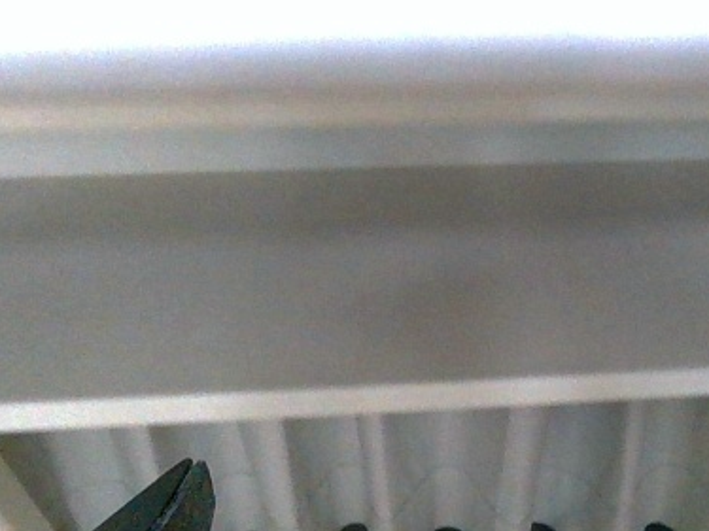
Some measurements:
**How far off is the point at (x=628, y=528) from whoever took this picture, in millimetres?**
757 mm

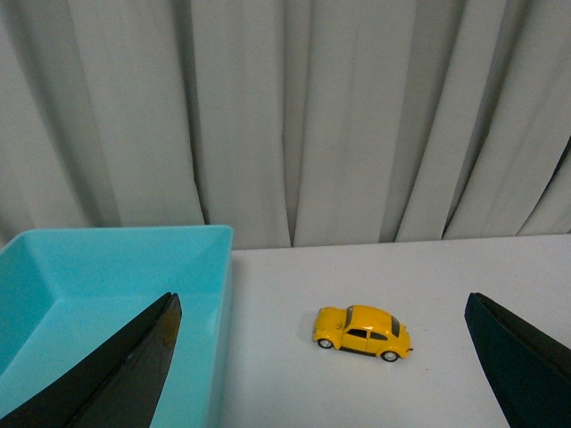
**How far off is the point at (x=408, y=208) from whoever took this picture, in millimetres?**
531 mm

